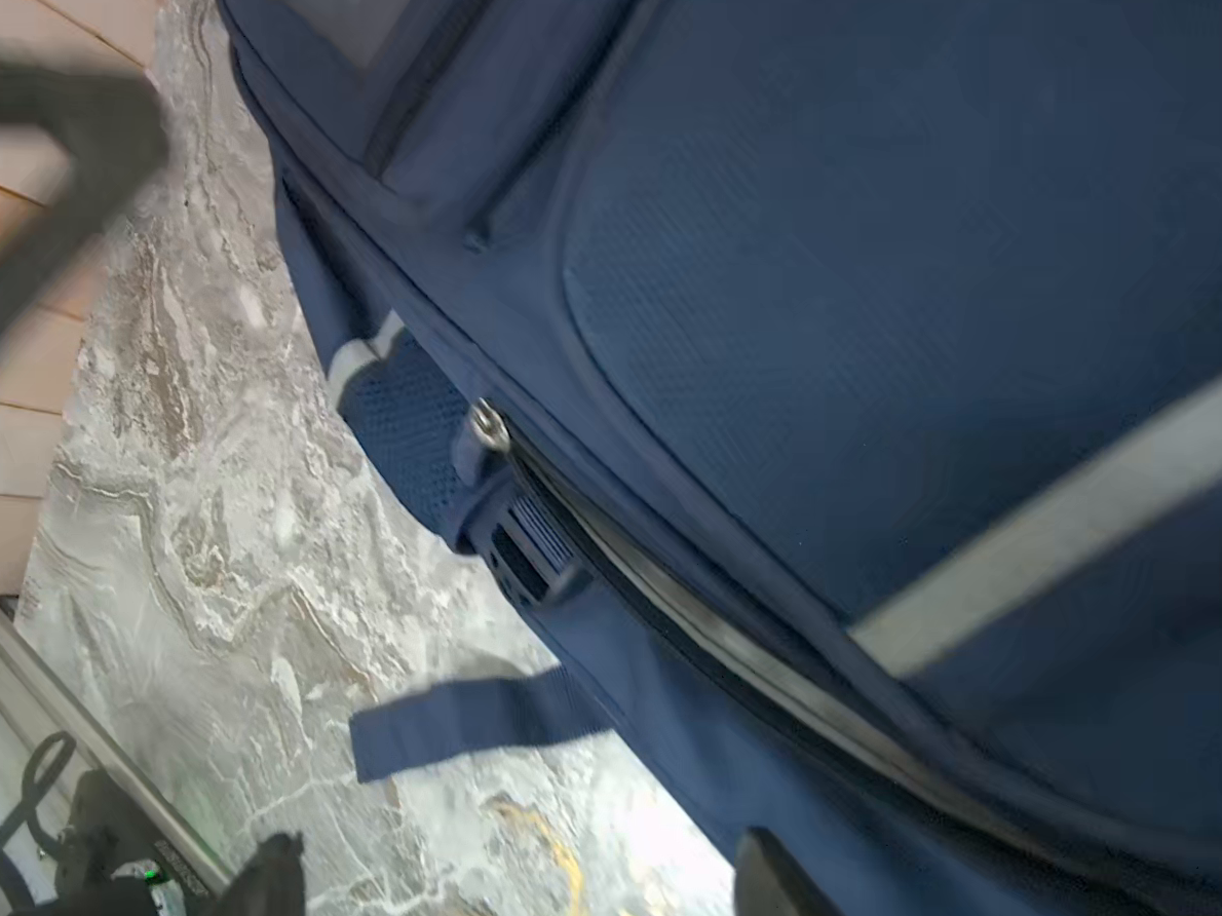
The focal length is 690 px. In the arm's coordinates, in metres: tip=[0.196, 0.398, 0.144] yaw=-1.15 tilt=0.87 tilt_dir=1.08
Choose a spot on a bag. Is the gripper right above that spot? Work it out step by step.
Bag: pixel (921, 271)
Going straight down, the gripper lands at: (719, 758)
Offset right in the image: about 0.053 m
Offset up in the image: about 0.080 m
Image right, in the arm's axes = (cos(yaw), sin(yaw)) = (cos(-1.15), sin(-1.15)) = (0.408, -0.913)
Image up, in the arm's axes = (-sin(yaw), cos(yaw)) = (0.913, 0.408)
Move = offset right * image right + offset up * image up = 0.053 * (0.408, -0.913) + 0.080 * (0.913, 0.408) = (0.095, -0.016) m
Target = tip + move = (0.196, 0.398) + (0.095, -0.016) = (0.291, 0.382) m
Length of the move = sqrt(0.095^2 + (-0.016)^2) = 0.096 m
Lined up (within 0.02 m)? 0.096 >= 0.02, so no
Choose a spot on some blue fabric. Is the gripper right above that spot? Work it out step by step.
Blue fabric: pixel (469, 716)
Going straight down, the gripper lands at: (719, 758)
Offset right in the image: about -0.098 m
Offset up in the image: about -0.001 m
Image right, in the arm's axes = (cos(yaw), sin(yaw)) = (cos(-1.15), sin(-1.15)) = (0.408, -0.913)
Image up, in the arm's axes = (-sin(yaw), cos(yaw)) = (0.913, 0.408)
Move = offset right * image right + offset up * image up = -0.098 * (0.408, -0.913) + (-0.001) * (0.913, 0.408) = (-0.041, 0.089) m
Target = tip + move = (0.196, 0.398) + (-0.041, 0.089) = (0.155, 0.487) m
Length of the move = sqrt((-0.041)^2 + 0.089^2) = 0.098 m
Lined up (within 0.02 m)? 0.098 >= 0.02, so no
